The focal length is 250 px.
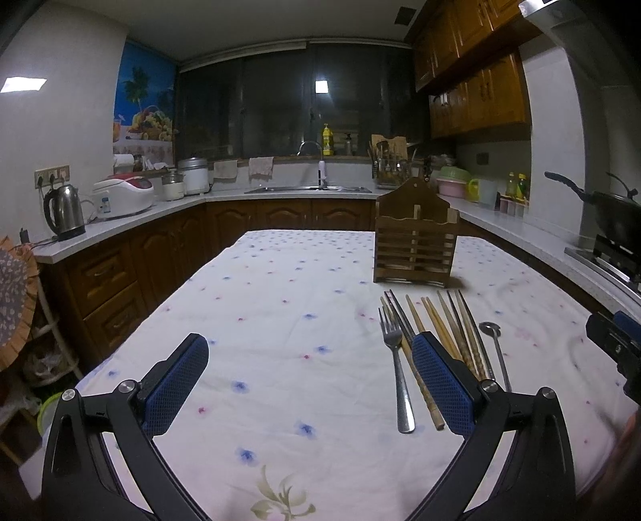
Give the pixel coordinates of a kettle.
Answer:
[64,212]

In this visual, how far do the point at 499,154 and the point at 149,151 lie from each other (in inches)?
106.95

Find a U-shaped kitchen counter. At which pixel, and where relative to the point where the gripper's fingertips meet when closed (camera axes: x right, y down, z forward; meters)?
(168, 208), offset (-0.742, -0.326, 1.010)

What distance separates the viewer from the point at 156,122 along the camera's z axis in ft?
5.401

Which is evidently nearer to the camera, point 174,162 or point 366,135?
point 366,135

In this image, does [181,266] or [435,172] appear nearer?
[181,266]

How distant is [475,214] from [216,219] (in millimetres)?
1484

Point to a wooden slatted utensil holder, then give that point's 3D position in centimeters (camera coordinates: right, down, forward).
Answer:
[414, 244], at (17.8, -3.1, 38.7)

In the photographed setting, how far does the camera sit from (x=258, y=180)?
6.432ft

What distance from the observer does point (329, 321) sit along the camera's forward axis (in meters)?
0.317

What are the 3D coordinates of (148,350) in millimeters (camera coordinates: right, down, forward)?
(-194, 104, 240)

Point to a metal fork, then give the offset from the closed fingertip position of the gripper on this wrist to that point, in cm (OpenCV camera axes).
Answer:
(396,368), offset (9.1, 7.4, 9.7)

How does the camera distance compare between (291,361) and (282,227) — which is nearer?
(291,361)

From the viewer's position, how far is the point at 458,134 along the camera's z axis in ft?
4.330

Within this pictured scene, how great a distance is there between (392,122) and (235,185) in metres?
1.480

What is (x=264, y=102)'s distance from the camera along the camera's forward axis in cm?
189.1

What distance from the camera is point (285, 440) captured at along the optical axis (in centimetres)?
15.6

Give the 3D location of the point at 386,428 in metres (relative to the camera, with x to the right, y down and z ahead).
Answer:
(0.064, 0.135, 0.163)

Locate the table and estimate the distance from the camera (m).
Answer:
(280, 288), 0.402 m

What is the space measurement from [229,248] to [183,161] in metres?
1.523

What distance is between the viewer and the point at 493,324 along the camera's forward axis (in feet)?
0.896

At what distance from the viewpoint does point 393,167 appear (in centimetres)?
162.2

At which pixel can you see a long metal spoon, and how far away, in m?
[500,355], 0.216 m
